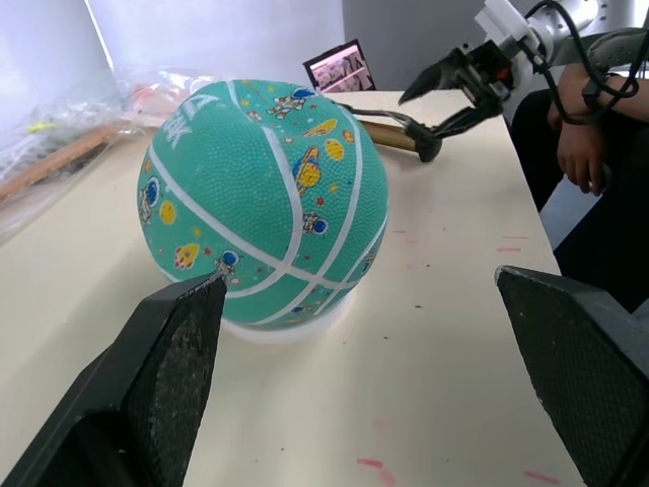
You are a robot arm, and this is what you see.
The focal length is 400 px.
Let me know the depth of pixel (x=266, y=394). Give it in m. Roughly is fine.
0.25 metres
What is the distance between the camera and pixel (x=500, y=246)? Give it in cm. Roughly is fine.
35 centimetres
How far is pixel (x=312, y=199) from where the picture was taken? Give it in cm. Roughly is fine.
19 centimetres
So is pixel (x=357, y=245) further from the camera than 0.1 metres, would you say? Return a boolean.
true
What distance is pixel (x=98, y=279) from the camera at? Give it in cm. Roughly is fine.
35 centimetres
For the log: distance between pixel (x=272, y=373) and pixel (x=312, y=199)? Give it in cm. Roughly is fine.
13 centimetres
